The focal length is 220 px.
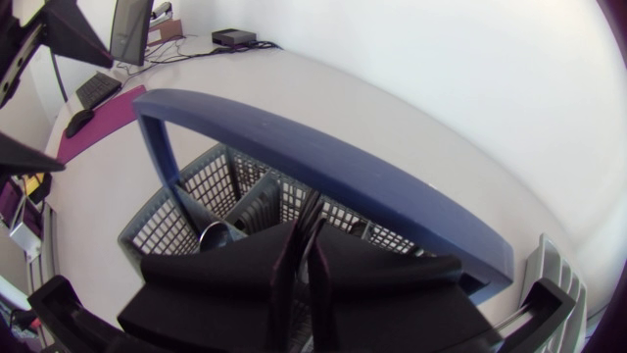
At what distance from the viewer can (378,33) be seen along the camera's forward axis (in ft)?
1.776

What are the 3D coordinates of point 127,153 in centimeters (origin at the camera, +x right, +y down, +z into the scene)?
(-36.4, -2.4, 35.3)

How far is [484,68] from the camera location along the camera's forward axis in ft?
1.220

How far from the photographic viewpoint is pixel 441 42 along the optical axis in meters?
0.426

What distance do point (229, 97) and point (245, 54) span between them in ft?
1.240

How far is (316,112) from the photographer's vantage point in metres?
0.491

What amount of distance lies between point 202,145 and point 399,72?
54.7cm

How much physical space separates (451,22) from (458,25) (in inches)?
0.80

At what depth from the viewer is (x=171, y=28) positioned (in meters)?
1.496

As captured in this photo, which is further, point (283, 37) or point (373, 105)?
point (283, 37)

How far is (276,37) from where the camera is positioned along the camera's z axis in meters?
0.839

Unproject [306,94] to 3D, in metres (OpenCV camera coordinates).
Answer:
(0.004, -0.181, 0.552)

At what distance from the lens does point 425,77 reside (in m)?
0.511

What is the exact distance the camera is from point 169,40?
1075 millimetres

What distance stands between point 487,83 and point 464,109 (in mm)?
100

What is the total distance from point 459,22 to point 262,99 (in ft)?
1.777

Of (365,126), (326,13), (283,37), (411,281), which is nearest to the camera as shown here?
(411,281)

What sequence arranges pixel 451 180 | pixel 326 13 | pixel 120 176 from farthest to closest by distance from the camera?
1. pixel 326 13
2. pixel 451 180
3. pixel 120 176

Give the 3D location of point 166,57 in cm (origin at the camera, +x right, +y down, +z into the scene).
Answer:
(-64.4, -50.2, 80.1)

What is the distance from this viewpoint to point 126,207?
270 millimetres

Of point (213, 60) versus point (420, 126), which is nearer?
point (420, 126)

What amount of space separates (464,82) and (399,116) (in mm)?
209

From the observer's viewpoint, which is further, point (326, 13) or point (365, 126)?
point (326, 13)
